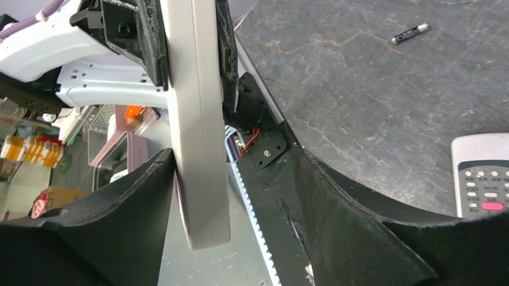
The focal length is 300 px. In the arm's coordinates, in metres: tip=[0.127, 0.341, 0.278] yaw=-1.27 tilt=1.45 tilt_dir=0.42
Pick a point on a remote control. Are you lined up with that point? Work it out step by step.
Remote control: at (491, 177)
Spot straight below the gripper: (408, 224)
Gap right in the image ≈ 0.084 m
Gap up in the image ≈ 0.029 m
Image right, in the arm's axes = (cos(yaw), sin(yaw)) = (cos(-1.27), sin(-1.27)) = (0.296, -0.955)
Image up, in the arm's axes = (-sin(yaw), cos(yaw)) = (0.955, 0.296)
Move = gap right · image right + gap up · image up = 0.084 · (0.296, -0.955) + 0.029 · (0.955, 0.296) = (0.053, -0.072) m
New position = tip + move = (0.127, 0.341) + (0.053, -0.072) = (0.180, 0.269) m
Distance to move = √(0.053² + (-0.072)²) = 0.089 m
Lined up (within 0.02 m)? 0.089 ≥ 0.02, so no
